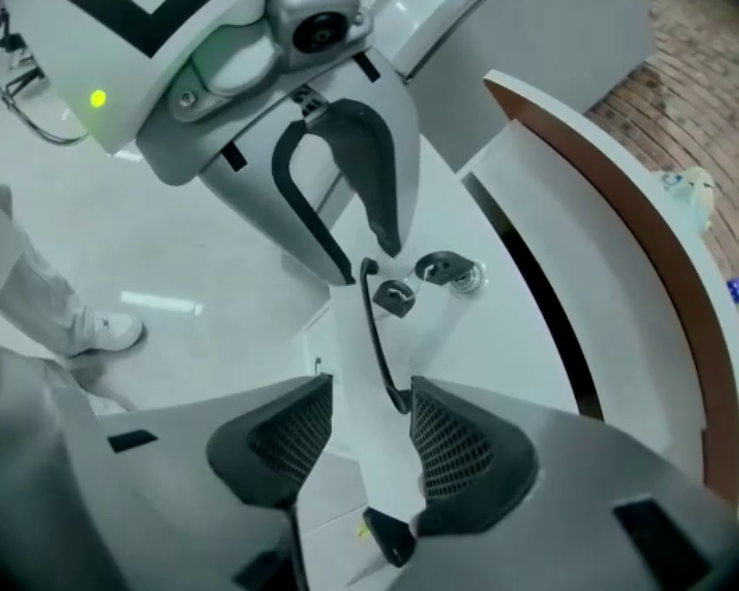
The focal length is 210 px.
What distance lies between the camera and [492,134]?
16.88 inches

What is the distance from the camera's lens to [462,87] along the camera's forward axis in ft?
1.02

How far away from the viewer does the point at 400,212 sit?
0.395ft

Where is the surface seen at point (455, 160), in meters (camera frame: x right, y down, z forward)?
(0.245, -0.376, 0.504)

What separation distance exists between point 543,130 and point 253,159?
0.814 ft

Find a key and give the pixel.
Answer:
[449, 271]

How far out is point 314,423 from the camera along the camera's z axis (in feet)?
0.23

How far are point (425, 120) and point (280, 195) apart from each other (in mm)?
493

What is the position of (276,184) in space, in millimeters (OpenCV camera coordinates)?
(-45, -53, 89)

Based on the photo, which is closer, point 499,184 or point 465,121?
point 499,184

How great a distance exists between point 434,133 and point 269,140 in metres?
0.51

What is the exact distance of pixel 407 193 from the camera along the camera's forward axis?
11.6 cm

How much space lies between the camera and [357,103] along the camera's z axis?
8.6 centimetres

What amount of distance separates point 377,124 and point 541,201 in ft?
0.56

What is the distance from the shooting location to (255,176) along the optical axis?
0.271 ft

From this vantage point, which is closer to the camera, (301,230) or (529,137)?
(301,230)

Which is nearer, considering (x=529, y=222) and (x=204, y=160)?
(x=204, y=160)

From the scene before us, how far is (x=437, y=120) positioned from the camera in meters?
0.39
